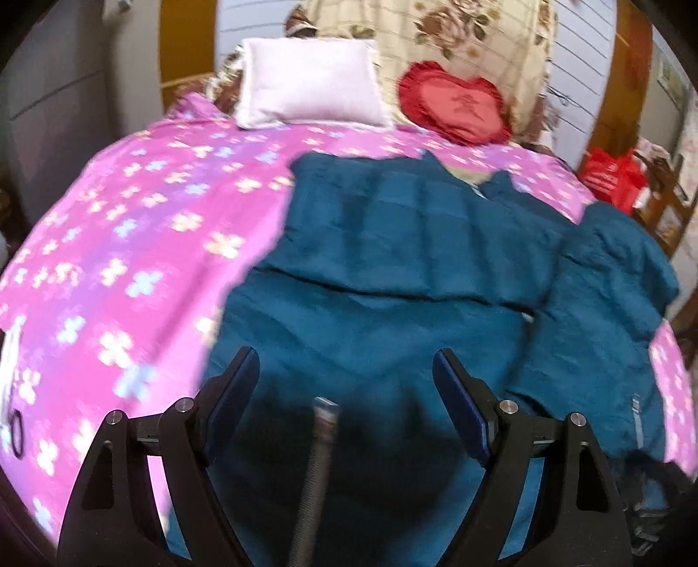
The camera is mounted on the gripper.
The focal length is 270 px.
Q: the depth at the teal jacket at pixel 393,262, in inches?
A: About 9.1 inches.
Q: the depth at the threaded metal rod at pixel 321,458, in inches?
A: About 5.4 inches.
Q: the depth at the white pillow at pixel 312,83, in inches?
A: About 22.6 inches.
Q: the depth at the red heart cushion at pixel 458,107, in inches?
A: About 29.1 inches.
